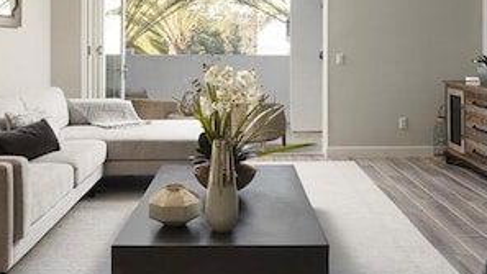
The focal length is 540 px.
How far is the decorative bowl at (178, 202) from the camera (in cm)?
252.5
